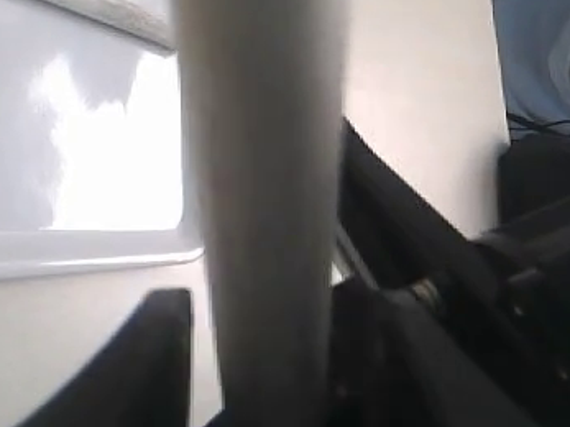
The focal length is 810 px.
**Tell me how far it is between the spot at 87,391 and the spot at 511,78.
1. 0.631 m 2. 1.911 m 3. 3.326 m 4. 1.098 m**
2.

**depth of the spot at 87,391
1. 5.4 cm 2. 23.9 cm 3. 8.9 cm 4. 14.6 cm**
3.

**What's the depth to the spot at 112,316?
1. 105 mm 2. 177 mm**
1.

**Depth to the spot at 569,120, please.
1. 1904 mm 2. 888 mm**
1.

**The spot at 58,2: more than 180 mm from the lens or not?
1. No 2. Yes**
2.

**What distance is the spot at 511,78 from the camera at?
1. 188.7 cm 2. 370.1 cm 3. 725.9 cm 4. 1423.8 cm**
1.

